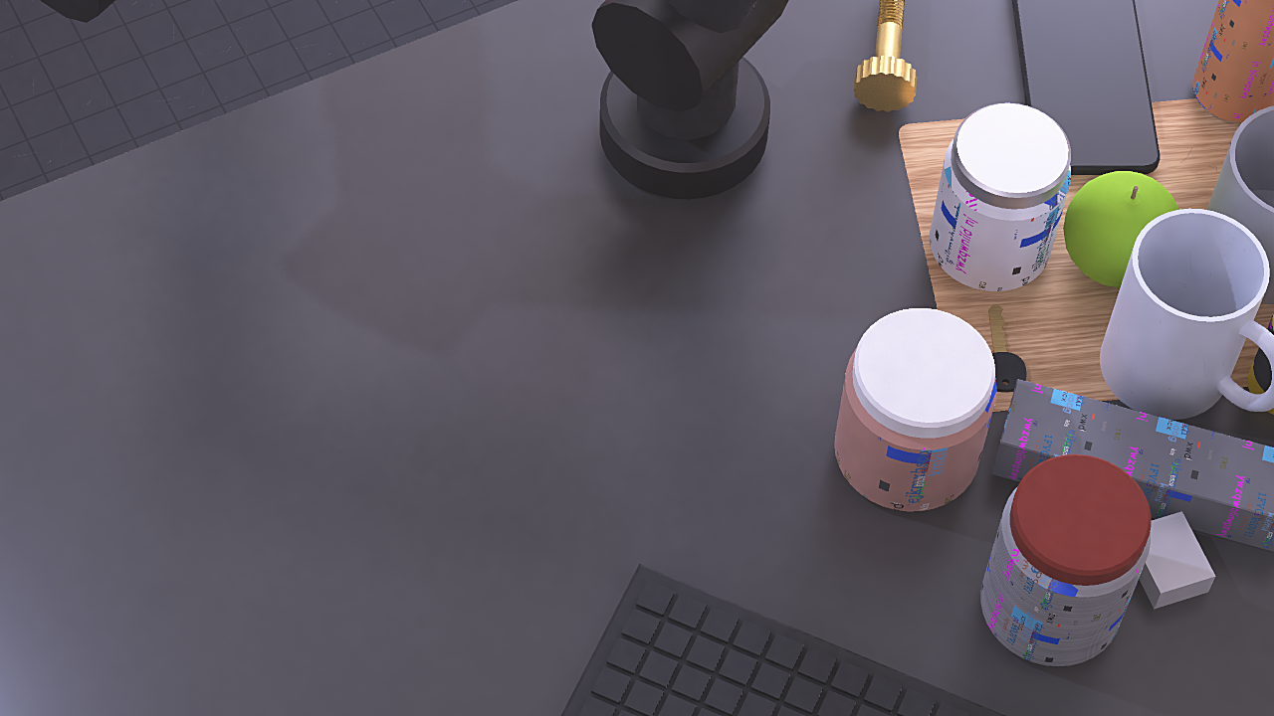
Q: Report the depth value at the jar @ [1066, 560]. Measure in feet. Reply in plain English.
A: Roughly 4.3 ft from the viewpoint.
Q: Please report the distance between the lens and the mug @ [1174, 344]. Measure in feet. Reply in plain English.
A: Estimated at 4.6 ft.
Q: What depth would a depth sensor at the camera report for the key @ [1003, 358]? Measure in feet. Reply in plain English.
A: It's about 4.9 ft away.
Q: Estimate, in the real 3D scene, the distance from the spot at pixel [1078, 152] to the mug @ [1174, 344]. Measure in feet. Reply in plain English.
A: The distance is about 0.6 ft.
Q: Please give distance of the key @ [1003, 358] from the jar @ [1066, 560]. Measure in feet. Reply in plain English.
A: About 0.7 ft.
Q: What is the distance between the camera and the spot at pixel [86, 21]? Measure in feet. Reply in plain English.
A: I'd estimate 4.3 ft.
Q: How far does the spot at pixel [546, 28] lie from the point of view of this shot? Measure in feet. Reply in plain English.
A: I'd say 5.3 ft.
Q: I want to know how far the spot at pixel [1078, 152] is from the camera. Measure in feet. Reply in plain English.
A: I'd estimate 5.1 ft.
